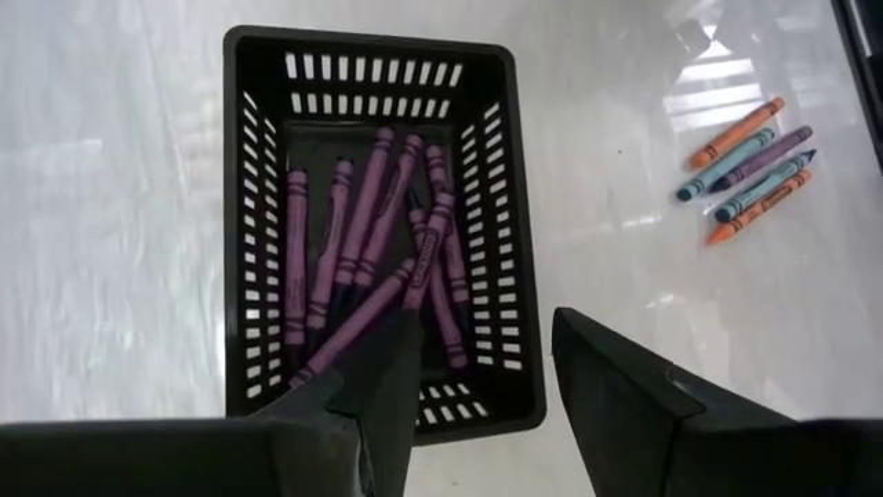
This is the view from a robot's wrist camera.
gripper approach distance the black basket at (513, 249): 3.0 inches.
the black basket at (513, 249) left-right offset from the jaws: Right 0.7 inches.
